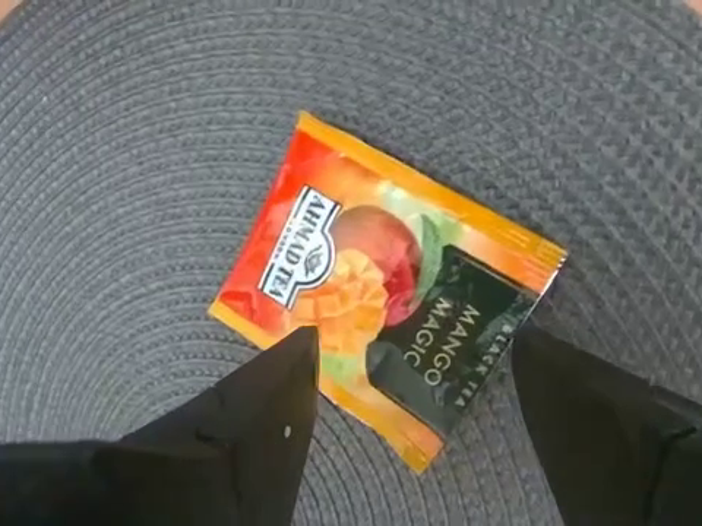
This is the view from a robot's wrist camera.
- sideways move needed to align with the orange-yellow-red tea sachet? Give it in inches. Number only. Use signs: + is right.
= -0.4
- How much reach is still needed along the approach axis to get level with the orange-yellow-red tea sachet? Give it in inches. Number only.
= 0.7
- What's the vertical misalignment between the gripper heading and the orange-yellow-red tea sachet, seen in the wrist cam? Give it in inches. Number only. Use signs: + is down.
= -0.6
